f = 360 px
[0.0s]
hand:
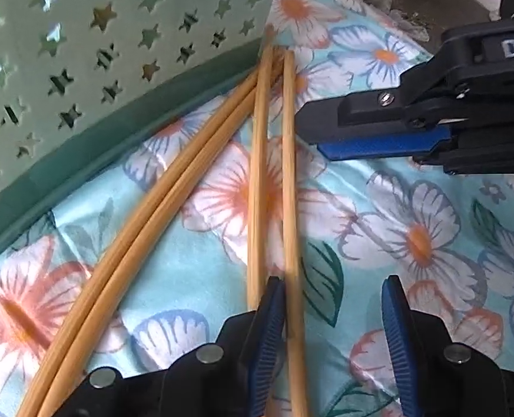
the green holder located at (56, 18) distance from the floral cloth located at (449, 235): 7 inches.
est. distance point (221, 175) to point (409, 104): 3 inches.
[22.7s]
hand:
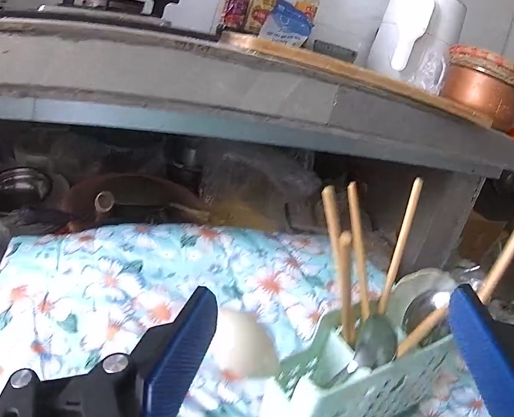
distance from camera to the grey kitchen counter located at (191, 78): 15 inches.
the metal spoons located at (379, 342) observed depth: 9 inches.
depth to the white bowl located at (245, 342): 9 inches.
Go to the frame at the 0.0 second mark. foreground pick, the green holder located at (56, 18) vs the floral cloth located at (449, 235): The green holder.
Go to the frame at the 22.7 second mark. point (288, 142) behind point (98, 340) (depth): 7 inches.
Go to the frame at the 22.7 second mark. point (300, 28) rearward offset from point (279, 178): 8 inches.
